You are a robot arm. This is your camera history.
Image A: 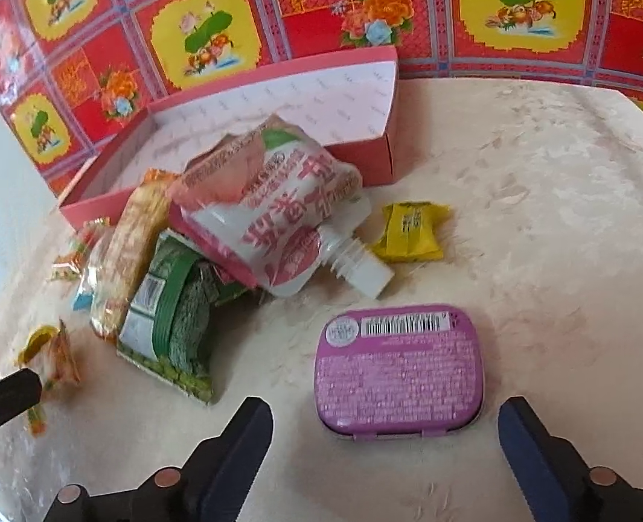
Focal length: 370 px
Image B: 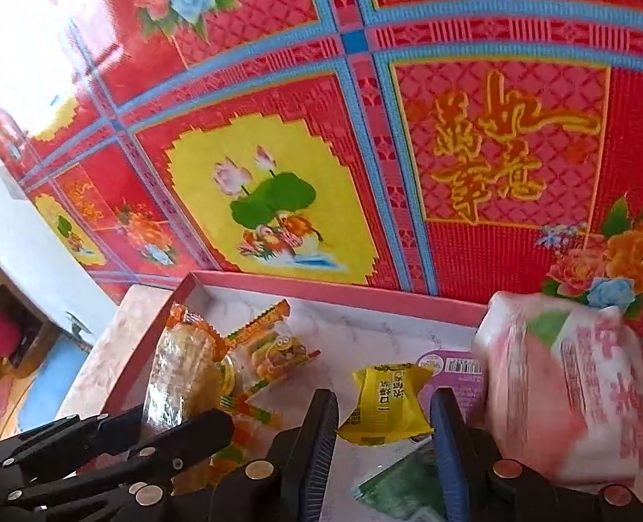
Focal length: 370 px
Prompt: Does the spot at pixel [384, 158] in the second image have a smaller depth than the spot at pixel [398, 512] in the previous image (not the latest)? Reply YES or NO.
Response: NO

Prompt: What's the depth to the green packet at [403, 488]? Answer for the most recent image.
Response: 0.109 metres

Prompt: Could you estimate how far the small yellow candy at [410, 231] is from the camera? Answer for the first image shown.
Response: 0.155 metres

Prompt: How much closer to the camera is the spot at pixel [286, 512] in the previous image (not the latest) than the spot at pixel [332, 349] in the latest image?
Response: 0.103 metres

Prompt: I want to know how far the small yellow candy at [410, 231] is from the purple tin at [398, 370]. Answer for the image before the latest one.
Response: 0.065 metres

